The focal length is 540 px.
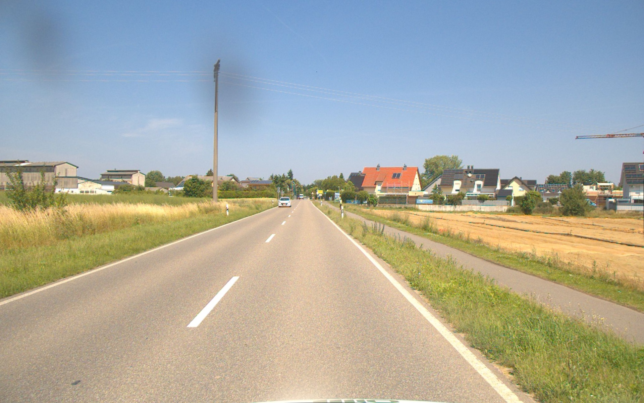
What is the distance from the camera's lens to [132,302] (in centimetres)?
786

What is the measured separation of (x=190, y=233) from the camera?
21902mm

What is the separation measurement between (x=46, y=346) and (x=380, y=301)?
4.61 metres

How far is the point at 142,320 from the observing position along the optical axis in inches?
265

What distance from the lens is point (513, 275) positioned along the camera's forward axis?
14965mm

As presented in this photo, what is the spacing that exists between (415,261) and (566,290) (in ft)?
12.0

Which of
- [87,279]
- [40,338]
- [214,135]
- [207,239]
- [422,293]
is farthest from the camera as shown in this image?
[214,135]

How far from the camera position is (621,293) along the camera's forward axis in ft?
39.9

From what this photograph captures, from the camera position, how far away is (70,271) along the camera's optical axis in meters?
10.8

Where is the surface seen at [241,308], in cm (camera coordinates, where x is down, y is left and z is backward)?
(145, 118, -745)

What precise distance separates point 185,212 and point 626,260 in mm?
26944

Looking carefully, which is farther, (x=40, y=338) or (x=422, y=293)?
(x=422, y=293)

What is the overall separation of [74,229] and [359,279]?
13.5 meters

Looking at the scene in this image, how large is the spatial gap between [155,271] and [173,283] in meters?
1.80

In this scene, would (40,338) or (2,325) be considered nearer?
(40,338)

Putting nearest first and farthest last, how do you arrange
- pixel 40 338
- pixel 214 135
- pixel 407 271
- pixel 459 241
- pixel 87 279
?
pixel 40 338 < pixel 87 279 < pixel 407 271 < pixel 459 241 < pixel 214 135

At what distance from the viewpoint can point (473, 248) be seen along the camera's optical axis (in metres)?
22.9

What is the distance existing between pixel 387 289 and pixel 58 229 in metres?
13.0

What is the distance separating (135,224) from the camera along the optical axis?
25.6 meters

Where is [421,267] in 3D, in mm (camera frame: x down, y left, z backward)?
(1436, -2061, -11794)

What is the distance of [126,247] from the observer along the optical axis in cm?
1490

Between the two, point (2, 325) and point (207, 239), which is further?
point (207, 239)

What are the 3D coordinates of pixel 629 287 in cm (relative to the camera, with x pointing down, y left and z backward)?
(208, -742, -1331)
